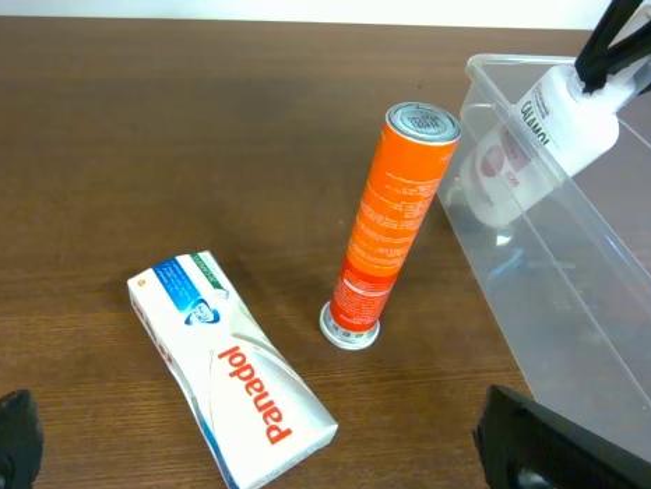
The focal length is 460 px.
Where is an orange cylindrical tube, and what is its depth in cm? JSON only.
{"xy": [389, 225], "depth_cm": 18.8}
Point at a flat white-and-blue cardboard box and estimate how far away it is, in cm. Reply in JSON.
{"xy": [236, 377], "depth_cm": 20.7}
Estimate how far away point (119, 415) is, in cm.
22.3
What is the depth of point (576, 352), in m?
0.221
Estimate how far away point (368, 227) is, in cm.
19.5
